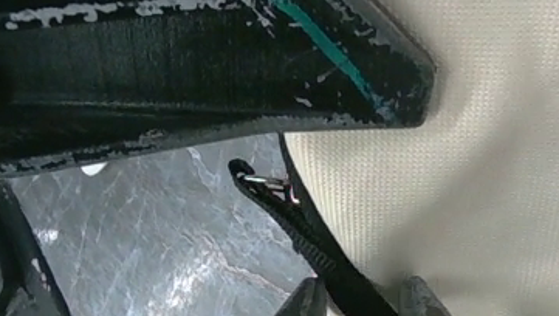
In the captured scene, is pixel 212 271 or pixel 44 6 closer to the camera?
pixel 44 6

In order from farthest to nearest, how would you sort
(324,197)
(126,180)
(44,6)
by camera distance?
(126,180) → (324,197) → (44,6)

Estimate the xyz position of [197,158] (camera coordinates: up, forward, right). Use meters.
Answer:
(-0.001, 0.244, -0.028)

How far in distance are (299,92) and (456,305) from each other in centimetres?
6.1

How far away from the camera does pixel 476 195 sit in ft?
0.413

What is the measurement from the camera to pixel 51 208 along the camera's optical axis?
0.301 metres

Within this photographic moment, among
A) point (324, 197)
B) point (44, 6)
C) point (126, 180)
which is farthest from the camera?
point (126, 180)

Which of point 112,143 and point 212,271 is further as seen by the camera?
point 212,271

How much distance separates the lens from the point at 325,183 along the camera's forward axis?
0.128m

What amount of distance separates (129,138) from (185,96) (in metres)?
0.011

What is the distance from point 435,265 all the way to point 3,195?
0.247 meters

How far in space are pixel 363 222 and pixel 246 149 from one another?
102 millimetres

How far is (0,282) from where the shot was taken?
306mm

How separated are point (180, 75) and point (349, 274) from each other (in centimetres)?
5.4

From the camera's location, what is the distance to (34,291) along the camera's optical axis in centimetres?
30.4

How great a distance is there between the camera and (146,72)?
0.110 meters

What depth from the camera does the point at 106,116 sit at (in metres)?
0.113

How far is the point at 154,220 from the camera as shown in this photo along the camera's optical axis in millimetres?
256

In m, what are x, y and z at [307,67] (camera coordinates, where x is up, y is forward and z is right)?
(0.014, 0.109, 0.005)

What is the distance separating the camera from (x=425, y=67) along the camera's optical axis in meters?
0.111

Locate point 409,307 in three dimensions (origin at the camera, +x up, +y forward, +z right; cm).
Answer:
(-2.7, 11.9, 2.4)

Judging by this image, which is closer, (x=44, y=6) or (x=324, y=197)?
(x=44, y=6)
